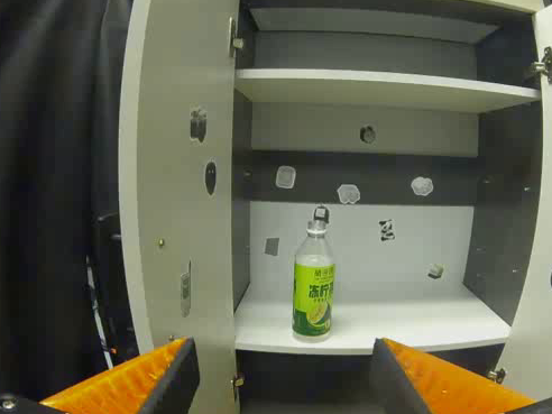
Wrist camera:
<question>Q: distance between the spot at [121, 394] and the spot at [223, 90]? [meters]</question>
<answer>approximately 0.381m</answer>
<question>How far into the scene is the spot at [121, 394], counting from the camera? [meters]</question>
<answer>approximately 0.098m</answer>
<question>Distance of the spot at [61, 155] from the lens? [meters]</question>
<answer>approximately 0.696m</answer>
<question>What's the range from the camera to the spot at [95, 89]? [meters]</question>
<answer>approximately 0.760m</answer>
